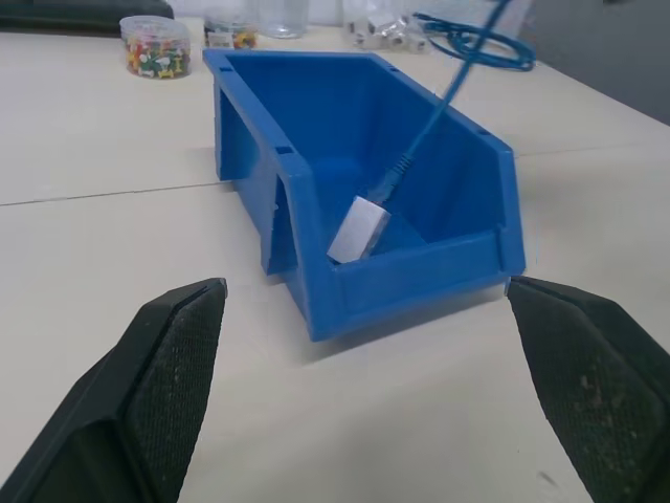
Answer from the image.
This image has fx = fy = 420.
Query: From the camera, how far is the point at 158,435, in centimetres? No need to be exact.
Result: 6 centimetres from the camera.
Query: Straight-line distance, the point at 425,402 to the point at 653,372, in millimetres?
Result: I get 142 millimetres.
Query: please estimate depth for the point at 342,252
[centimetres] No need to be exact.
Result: I'd estimate 21 centimetres.
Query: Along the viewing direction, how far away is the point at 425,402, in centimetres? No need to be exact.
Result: Estimated at 19 centimetres.
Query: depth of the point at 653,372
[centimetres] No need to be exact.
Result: Maybe 6 centimetres.
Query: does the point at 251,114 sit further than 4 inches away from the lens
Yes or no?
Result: Yes.
